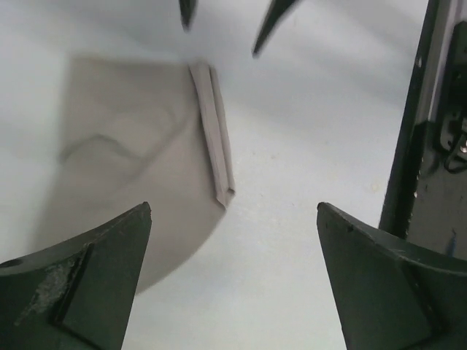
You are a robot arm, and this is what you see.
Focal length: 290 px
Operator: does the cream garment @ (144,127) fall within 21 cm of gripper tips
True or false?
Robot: true
